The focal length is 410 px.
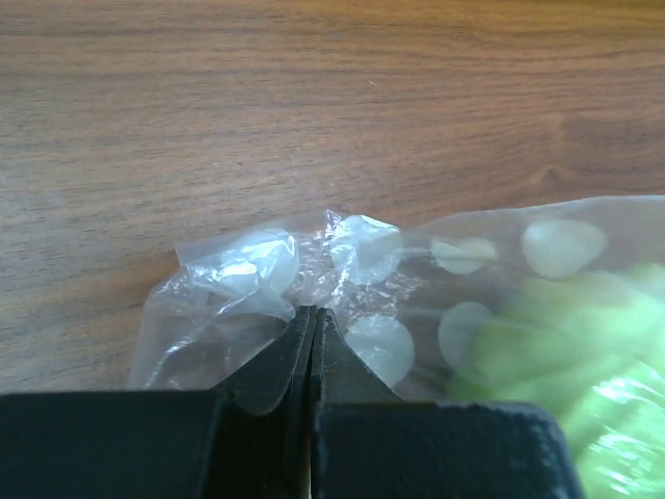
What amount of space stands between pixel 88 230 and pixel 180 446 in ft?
0.387

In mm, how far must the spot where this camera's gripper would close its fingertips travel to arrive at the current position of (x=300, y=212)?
40

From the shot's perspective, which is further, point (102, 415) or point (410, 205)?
point (410, 205)

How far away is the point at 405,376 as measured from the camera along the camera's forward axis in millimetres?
169

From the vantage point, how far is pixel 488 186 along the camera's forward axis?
0.608ft

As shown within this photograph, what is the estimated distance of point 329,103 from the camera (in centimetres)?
15.7

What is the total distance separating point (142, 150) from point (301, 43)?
0.235 ft

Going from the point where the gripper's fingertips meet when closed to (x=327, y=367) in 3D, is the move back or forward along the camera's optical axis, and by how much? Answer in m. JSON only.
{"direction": "back", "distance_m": 0.058}

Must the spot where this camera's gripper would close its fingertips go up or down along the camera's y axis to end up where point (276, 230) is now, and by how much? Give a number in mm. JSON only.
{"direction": "up", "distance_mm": 33}

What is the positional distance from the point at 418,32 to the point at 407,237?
8.9 cm

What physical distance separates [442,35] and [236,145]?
106mm

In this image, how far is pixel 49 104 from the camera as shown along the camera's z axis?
0.122 meters

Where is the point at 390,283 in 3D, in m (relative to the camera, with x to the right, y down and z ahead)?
(0.021, 0.013, 0.168)

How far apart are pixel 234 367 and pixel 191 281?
3.4cm

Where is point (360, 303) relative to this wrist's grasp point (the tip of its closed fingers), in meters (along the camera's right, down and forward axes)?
(0.016, -0.004, 0.013)

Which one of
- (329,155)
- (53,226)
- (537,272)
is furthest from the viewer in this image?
(537,272)

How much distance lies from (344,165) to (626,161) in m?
0.170

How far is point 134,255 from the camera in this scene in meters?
0.130

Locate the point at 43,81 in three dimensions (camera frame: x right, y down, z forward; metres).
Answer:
(-0.090, -0.052, 0.122)

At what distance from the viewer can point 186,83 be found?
0.138m

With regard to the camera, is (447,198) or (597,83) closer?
(447,198)

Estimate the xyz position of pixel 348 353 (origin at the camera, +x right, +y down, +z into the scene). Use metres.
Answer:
(0.002, 0.025, 0.100)

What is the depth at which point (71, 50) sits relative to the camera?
125mm

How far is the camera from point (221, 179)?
14.1 cm

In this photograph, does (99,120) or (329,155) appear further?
(329,155)

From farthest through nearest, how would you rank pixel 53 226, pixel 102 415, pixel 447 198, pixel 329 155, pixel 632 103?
pixel 632 103, pixel 447 198, pixel 329 155, pixel 53 226, pixel 102 415

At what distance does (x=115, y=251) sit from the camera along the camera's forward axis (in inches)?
5.06
